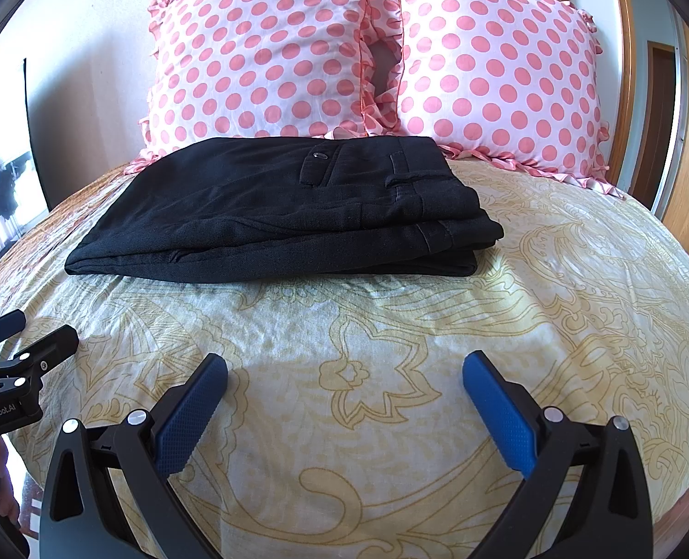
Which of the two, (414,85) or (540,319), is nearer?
(540,319)

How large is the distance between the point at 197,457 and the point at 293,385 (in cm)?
5.3

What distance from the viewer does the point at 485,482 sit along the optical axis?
7.8 centimetres

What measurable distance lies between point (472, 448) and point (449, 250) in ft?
0.36

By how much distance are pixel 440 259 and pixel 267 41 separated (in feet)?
1.44

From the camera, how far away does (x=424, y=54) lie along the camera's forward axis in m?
0.32

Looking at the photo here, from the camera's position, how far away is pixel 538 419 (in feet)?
0.20

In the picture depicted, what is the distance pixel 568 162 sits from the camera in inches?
13.13

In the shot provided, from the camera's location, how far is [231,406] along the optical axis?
106mm

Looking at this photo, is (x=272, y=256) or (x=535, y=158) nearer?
(x=272, y=256)

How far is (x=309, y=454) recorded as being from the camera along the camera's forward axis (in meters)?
0.09

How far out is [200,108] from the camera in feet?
1.22

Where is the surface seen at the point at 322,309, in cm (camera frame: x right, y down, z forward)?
(-1.2, 1.6, 15.2)

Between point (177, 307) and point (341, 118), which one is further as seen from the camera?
point (341, 118)

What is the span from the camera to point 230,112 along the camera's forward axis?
383 mm

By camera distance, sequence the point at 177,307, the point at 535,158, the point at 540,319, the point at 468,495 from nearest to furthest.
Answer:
the point at 468,495 → the point at 540,319 → the point at 177,307 → the point at 535,158

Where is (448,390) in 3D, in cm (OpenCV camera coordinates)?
(4.5, 4.8, 11.2)

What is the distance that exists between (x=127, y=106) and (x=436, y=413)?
846 mm

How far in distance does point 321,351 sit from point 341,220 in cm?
6.9

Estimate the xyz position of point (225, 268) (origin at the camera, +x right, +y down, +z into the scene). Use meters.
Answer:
(-0.068, -0.006, 0.154)

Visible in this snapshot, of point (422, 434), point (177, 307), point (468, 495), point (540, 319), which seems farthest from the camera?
point (177, 307)

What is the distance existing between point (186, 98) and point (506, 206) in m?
0.50

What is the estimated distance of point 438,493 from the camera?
3.07 inches
